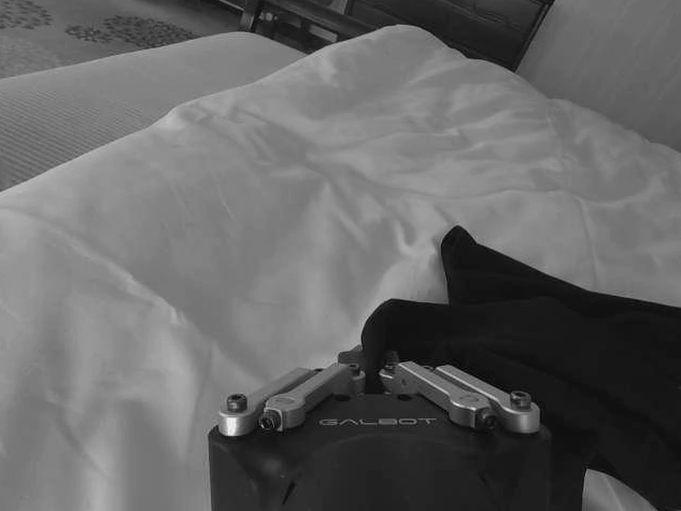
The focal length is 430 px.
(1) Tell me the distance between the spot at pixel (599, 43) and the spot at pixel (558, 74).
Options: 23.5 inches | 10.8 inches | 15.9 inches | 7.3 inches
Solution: 10.8 inches
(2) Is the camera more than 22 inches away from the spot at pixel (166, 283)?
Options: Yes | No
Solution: No
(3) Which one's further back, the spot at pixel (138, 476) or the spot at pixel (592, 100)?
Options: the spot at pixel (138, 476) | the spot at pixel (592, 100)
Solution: the spot at pixel (592, 100)
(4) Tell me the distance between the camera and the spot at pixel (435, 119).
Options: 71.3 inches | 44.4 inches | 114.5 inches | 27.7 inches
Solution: 27.7 inches
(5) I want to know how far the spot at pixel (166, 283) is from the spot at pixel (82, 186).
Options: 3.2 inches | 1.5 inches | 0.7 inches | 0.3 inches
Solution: 3.2 inches
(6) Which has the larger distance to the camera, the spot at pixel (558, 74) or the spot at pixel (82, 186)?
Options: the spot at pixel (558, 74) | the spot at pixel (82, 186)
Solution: the spot at pixel (558, 74)
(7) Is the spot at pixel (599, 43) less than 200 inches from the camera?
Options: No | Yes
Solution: Yes
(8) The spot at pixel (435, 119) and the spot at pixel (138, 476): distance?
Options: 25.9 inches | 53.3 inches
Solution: 25.9 inches
